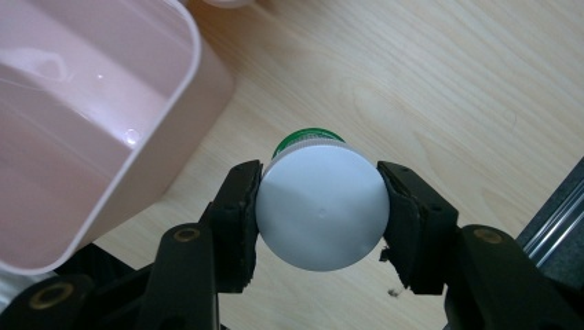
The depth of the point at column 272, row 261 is 285 mm.
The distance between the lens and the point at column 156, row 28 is 258 mm.
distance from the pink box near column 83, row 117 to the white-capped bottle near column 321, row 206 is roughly 272 mm
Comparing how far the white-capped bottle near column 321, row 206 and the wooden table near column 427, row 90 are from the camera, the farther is the wooden table.
